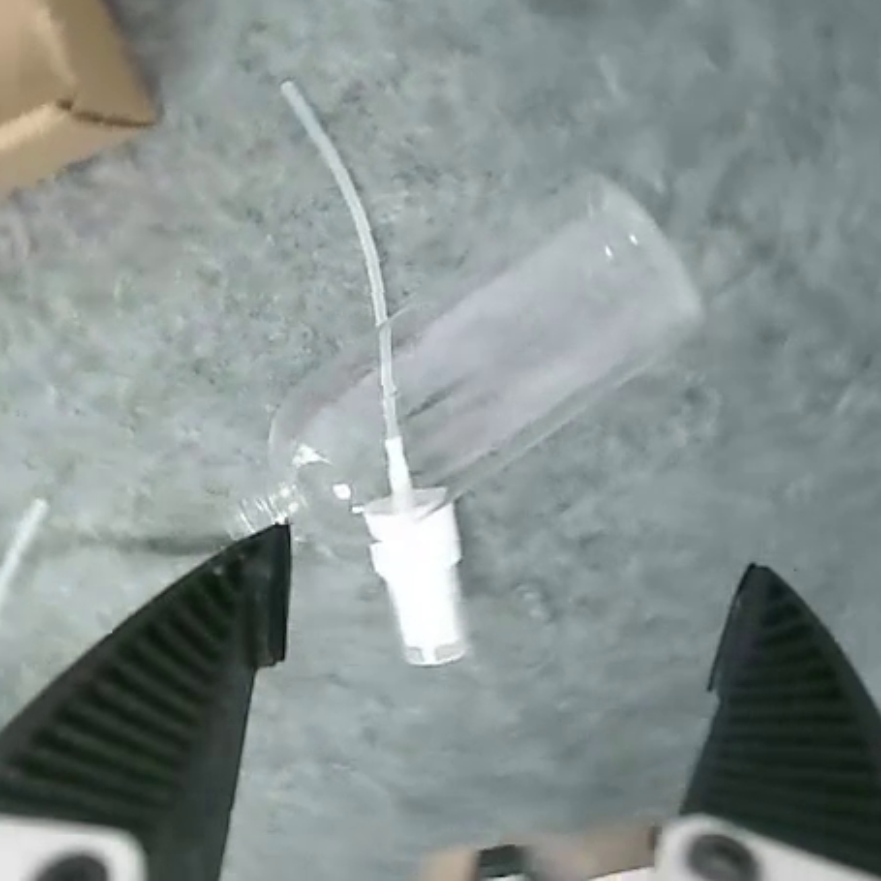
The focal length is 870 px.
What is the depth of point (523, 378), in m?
0.23
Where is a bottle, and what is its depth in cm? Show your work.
Position in the image: (504, 357)
Edges: (362, 544), (616, 185)
Size in pixels = √((616 − 362)² + (544 − 185)²) = 440 px
Actual size ≈ 11.6 cm
Distance = focal length × actual size / size in pixels = 870 × 11.6 / 440 = 22.9 cm
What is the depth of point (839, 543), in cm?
23.4
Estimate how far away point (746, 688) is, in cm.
9.8
